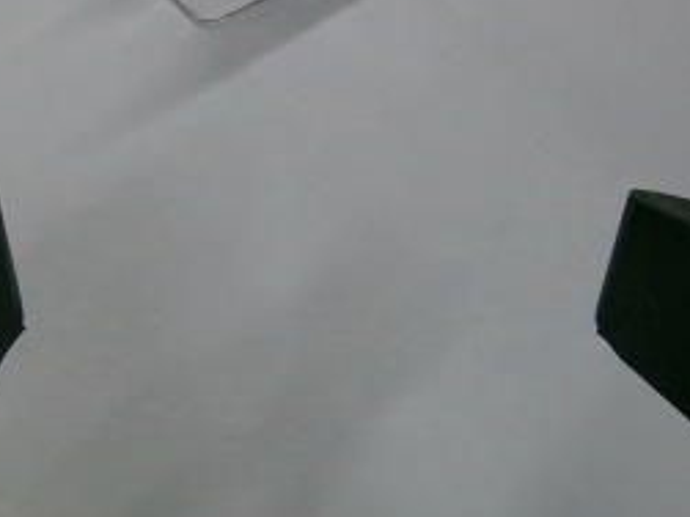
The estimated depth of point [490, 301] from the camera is 8 in.
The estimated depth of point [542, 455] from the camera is 7 in.
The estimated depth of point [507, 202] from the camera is 9 in.
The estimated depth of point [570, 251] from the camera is 8 in.
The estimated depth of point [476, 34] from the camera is 10 in.
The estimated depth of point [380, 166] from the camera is 9 in.
